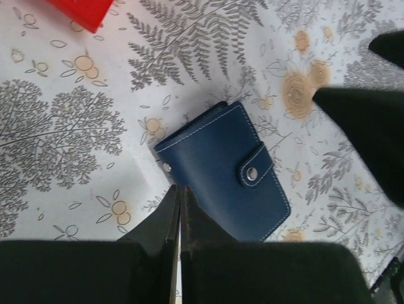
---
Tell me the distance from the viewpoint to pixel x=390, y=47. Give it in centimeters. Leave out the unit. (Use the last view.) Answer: 18.6
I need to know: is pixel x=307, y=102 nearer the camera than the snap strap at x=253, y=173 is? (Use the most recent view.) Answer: no
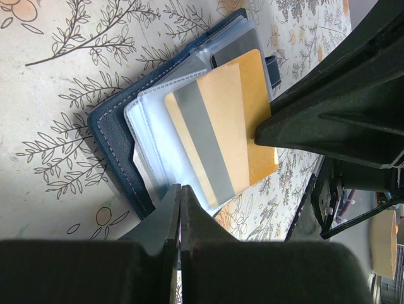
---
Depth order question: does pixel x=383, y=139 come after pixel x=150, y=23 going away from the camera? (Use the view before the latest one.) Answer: no
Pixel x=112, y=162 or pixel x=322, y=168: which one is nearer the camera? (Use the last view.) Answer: pixel x=112, y=162
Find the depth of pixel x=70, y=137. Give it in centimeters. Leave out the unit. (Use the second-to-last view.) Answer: 16.3
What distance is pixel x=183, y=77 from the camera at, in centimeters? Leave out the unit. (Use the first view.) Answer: 20.5
